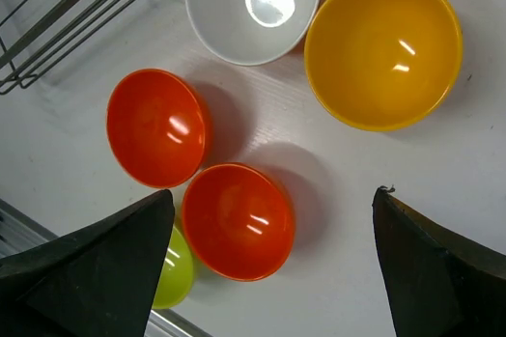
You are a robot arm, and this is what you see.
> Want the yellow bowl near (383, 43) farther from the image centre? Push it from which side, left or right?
left
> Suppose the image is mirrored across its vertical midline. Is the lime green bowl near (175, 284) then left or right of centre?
right
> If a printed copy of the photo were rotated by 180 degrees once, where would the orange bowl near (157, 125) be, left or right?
right
